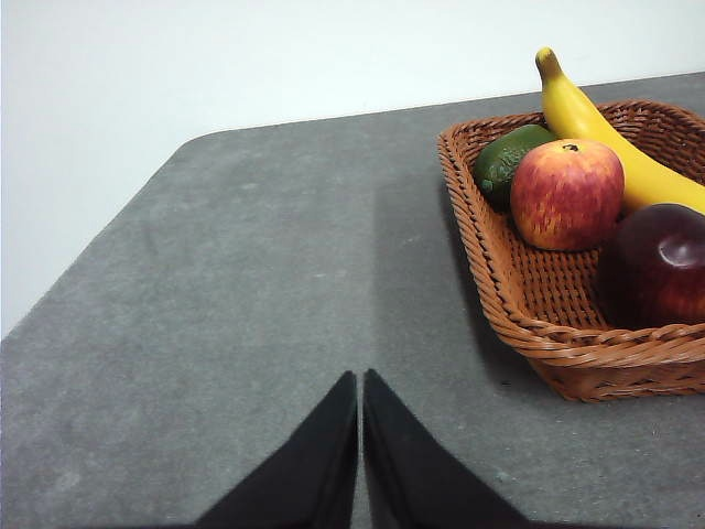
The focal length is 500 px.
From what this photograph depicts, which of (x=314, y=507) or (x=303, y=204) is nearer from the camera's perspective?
(x=314, y=507)

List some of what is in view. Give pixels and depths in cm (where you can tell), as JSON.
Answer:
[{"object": "brown wicker basket", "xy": [518, 289]}, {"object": "red-yellow apple", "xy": [567, 195], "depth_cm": 30.8}, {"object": "glossy dark maroon plum", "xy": [660, 266], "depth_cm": 23.0}]

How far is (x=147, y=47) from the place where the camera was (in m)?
0.67

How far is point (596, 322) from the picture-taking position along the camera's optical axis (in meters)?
0.28

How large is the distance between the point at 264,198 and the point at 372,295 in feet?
0.69

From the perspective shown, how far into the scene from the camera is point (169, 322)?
0.35 m

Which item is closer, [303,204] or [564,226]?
[564,226]

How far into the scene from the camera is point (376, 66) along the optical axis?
67.6cm

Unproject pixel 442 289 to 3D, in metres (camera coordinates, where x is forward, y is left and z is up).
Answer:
(0.343, -0.056, -0.017)

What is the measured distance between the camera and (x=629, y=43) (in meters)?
0.66

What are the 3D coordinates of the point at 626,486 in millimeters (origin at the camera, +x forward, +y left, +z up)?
(212, -112, -94)

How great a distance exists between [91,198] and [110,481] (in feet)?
2.12

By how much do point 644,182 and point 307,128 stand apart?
470 millimetres

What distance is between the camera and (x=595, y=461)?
224 millimetres

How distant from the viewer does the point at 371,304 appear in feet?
1.11

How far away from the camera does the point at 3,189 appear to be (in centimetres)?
77.0

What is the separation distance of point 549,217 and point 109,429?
28.8 centimetres

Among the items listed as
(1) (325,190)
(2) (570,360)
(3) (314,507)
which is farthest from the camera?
(1) (325,190)
